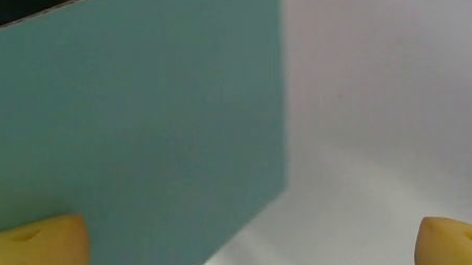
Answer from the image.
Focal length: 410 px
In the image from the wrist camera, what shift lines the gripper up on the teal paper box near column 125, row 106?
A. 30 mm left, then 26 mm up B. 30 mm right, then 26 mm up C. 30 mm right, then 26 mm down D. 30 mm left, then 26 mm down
A. 30 mm left, then 26 mm up
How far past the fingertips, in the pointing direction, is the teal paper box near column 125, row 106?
13 mm
